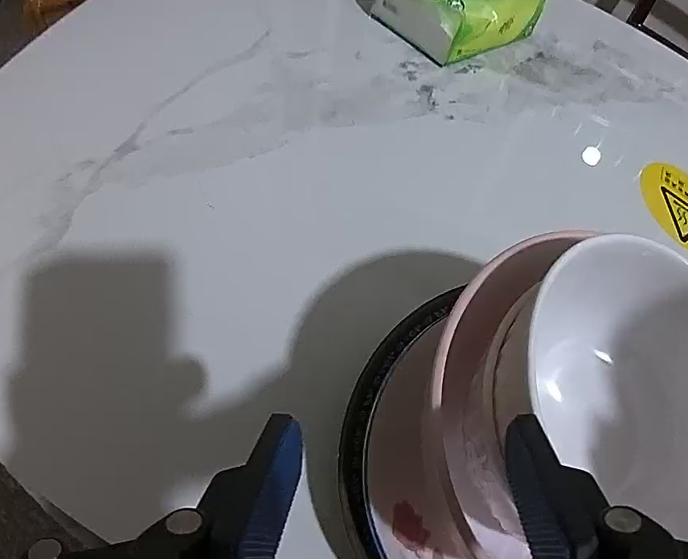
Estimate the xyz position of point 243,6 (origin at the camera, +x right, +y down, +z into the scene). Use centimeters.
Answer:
(-10.0, -25.5, 40.7)

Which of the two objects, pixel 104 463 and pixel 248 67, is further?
pixel 248 67

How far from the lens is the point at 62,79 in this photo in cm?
34.0

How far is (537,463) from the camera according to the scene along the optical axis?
9.2 centimetres

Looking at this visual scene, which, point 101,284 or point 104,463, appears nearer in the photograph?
point 104,463

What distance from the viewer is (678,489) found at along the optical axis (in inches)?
5.71

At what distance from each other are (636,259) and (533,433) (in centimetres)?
9.5

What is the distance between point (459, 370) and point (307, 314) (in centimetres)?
12.4

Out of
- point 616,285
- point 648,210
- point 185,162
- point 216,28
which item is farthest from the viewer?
point 216,28

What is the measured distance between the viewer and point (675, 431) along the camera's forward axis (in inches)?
6.29

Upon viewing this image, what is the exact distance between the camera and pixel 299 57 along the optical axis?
371mm

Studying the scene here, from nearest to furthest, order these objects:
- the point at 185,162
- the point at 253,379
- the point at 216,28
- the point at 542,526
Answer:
the point at 542,526
the point at 253,379
the point at 185,162
the point at 216,28

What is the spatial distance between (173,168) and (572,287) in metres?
0.25

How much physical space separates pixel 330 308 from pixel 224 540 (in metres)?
0.19

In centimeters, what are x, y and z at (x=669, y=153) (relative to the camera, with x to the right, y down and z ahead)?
(30.0, -12.4, 38.0)

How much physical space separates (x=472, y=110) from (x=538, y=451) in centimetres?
32.0

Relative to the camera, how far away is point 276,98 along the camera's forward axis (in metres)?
0.34

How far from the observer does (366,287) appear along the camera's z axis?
27.3 centimetres

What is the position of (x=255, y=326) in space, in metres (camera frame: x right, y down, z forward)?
(-0.046, 0.024, 0.254)

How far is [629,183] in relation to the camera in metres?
0.35

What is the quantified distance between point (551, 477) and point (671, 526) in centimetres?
10.3

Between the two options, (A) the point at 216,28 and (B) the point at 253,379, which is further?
(A) the point at 216,28

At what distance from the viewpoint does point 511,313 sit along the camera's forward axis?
0.15m
